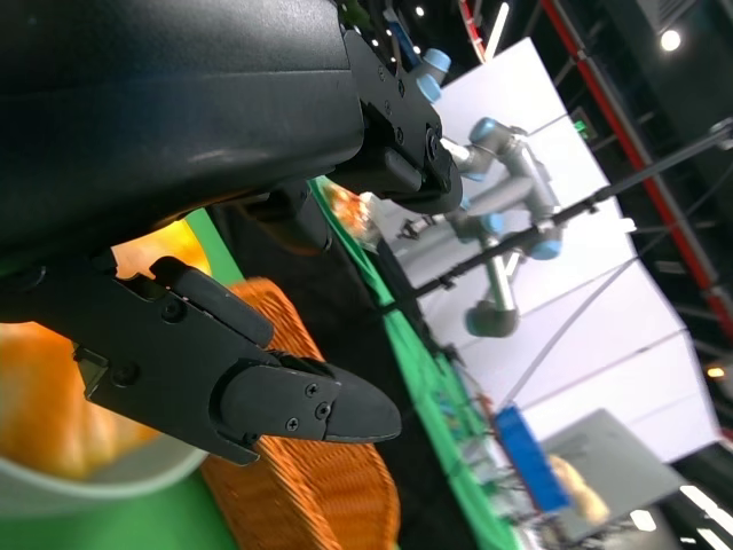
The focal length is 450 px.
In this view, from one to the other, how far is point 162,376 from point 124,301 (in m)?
0.014

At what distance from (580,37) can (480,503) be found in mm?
4522

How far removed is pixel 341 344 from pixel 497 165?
125.4 cm

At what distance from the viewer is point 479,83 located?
2.027 meters

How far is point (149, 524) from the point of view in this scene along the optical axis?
0.974 feet

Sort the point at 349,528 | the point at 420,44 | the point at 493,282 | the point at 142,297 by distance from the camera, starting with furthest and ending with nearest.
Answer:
the point at 420,44, the point at 493,282, the point at 349,528, the point at 142,297

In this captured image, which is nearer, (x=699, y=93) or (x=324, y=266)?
(x=324, y=266)

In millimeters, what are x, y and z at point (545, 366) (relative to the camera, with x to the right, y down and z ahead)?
(807, 422, 2112)

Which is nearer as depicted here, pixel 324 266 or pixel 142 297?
pixel 142 297

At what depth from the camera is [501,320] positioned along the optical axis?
1638mm

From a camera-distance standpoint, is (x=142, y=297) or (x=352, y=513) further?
(x=352, y=513)

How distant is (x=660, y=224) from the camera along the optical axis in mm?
4546

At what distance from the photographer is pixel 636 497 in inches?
48.83

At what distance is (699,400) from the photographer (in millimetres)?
2132

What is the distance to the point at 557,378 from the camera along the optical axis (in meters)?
2.116

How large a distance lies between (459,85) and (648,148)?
316.0cm

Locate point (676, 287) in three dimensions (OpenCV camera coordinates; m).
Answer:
(3.194, 0.110, 4.704)

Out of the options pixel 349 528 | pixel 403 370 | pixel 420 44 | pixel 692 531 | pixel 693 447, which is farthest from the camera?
pixel 420 44

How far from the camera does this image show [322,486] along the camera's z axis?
493 mm

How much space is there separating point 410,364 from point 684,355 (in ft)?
5.623

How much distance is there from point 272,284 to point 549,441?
5.103ft

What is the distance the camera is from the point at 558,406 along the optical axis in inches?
84.18

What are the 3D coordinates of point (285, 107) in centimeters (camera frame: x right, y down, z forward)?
(-1.2, -2.4, 6.3)
